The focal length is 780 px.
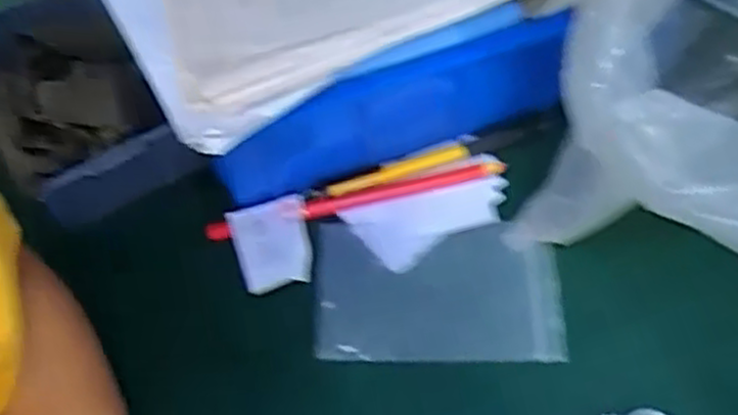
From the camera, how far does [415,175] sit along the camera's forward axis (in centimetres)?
45.3

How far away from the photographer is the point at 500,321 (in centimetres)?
40.5

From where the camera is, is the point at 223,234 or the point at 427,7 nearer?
the point at 427,7

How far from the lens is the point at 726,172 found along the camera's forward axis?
0.941 feet

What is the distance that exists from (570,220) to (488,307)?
0.211ft

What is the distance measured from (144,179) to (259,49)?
0.117 metres

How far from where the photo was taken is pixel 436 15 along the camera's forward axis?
0.367 m

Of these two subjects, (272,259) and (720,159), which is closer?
(720,159)

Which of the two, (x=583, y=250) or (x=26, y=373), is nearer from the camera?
(x=26, y=373)

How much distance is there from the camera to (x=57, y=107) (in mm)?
434

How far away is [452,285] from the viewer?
417 millimetres

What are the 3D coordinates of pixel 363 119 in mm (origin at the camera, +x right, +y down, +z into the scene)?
(-3, -51, 444)

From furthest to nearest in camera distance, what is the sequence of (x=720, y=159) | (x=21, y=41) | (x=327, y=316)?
(x=21, y=41) > (x=327, y=316) > (x=720, y=159)

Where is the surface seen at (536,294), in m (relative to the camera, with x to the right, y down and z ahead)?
(0.088, 0.046, 0.410)

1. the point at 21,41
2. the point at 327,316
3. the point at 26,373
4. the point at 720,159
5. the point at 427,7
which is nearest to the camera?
the point at 720,159

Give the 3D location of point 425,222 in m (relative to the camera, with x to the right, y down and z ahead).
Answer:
(0.032, 0.008, 0.441)

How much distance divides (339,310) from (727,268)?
200 mm

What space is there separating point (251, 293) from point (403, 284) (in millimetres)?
82

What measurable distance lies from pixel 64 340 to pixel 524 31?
0.272 meters

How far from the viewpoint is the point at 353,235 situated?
439mm

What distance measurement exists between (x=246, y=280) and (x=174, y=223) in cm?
8.8

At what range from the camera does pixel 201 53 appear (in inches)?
15.28

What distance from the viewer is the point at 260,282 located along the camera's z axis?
0.420 m
